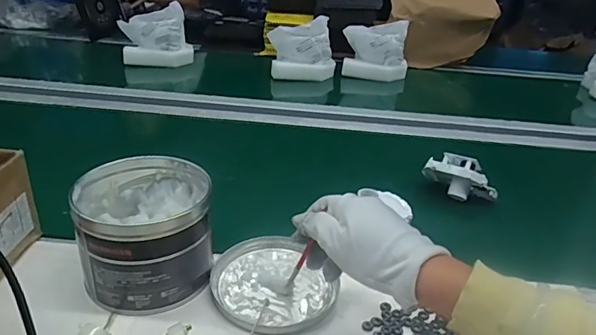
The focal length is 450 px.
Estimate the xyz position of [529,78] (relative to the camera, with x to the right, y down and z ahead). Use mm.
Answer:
(674, -260, 1324)

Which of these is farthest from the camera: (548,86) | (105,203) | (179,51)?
(548,86)

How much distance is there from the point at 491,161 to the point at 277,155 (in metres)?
0.88

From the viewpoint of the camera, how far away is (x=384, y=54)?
1.11 meters

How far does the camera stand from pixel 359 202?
0.37 m

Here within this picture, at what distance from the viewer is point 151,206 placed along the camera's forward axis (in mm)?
501

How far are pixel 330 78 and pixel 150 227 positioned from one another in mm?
792

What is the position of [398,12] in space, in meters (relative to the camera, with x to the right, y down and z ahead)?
(0.258, -0.398, 1.167)

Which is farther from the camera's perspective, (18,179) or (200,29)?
(200,29)

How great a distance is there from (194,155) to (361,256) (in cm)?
148.5

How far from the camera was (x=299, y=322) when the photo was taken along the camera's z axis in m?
0.42

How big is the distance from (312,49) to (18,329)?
851 mm

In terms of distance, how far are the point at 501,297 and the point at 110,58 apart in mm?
1287

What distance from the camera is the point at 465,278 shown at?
32.0 centimetres

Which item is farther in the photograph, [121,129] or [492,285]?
[121,129]

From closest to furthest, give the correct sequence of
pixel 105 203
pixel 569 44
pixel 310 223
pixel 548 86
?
1. pixel 310 223
2. pixel 105 203
3. pixel 548 86
4. pixel 569 44

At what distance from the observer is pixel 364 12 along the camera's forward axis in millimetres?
1203

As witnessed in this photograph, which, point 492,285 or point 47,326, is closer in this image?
point 492,285

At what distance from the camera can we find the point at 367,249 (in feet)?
1.14

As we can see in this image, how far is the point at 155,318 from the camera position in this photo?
42.1cm

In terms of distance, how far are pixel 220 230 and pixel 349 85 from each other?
2.835ft

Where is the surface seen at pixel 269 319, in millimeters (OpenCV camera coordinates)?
(-27, 144, 432)

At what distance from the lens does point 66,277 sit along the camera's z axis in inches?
17.60
